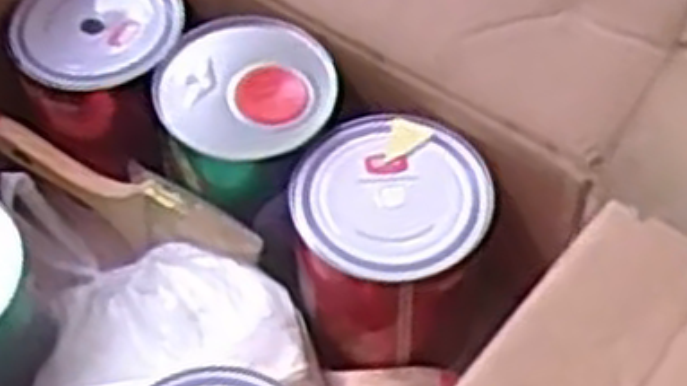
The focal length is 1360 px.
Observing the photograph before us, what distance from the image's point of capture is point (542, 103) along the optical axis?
2.328ft

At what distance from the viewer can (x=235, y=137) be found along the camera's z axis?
2.418 ft

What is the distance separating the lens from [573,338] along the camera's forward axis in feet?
2.105

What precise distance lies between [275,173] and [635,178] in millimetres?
313

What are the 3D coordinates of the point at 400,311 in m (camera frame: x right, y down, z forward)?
(0.032, 0.067, 0.767)

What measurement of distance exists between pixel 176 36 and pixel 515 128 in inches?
8.56

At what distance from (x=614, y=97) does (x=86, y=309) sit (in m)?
0.309

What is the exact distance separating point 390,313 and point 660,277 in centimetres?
16.6

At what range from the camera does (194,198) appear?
30.10 inches

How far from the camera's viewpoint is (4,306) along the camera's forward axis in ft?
2.215

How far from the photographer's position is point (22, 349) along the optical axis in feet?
2.348

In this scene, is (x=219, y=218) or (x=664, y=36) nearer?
(x=664, y=36)

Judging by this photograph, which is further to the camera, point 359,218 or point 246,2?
point 246,2

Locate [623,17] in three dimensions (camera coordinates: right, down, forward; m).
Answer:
(0.141, -0.089, 0.696)

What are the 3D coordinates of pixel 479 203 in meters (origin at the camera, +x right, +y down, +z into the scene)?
(0.071, 0.006, 0.708)

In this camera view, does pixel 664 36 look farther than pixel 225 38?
No

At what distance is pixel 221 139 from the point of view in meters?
0.741

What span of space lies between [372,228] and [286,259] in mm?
72

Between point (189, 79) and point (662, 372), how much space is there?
301 mm

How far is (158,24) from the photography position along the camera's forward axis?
813 mm

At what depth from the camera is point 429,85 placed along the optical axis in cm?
73.3
